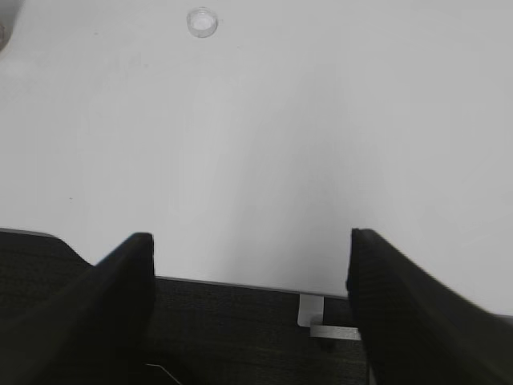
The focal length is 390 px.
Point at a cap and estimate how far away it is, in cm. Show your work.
Position in the image: (202, 21)
Endpoints: (187, 22), (217, 22)
Size in the image = 217 − 187 = 30 px
Physical size ≈ 3.1 cm
Distance from the camera = focal length × physical size ÷ size in the image = 390 × 3.1 ÷ 30 = 40.3 cm
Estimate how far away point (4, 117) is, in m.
0.36
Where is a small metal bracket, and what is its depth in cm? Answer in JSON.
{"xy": [313, 314], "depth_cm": 94.7}
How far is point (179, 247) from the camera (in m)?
0.32
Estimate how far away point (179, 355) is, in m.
0.96
